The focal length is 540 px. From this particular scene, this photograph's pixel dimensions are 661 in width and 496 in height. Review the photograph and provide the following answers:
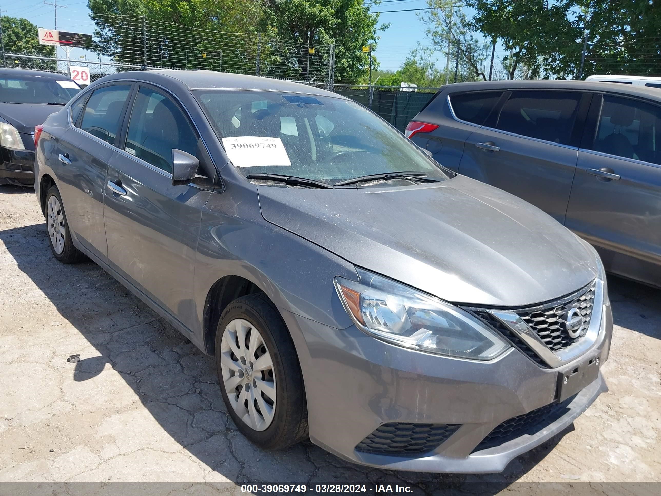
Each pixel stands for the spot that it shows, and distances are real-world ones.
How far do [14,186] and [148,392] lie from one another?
6.58 m

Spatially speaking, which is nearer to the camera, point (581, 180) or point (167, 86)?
point (167, 86)

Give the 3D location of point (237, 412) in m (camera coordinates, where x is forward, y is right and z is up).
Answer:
(2.54, -0.44, -0.78)

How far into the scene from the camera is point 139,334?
3584 millimetres

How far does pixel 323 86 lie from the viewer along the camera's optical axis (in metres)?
16.6

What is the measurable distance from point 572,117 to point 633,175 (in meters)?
0.81

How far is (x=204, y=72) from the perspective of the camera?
364cm

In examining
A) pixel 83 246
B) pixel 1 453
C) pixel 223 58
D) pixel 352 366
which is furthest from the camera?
pixel 223 58

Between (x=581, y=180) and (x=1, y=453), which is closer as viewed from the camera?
(x=1, y=453)

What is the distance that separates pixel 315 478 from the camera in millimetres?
2342

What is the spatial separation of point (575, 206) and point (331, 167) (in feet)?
8.48

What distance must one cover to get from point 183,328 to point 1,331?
1510 millimetres

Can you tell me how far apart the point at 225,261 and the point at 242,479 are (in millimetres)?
953

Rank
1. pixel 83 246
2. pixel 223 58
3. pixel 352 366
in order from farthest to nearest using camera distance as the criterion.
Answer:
1. pixel 223 58
2. pixel 83 246
3. pixel 352 366

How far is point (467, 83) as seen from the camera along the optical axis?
5508mm

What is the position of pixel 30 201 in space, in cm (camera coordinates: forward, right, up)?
(710, -396, 62)

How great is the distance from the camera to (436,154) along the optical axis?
17.6 ft

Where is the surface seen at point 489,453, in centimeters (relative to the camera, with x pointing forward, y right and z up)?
(203, 60, -78)

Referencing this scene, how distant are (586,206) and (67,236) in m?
4.30

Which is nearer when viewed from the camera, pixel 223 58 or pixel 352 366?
pixel 352 366

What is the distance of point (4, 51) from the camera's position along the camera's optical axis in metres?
15.4

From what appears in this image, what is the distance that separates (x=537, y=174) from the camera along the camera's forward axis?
186 inches

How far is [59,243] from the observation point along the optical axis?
4656 mm
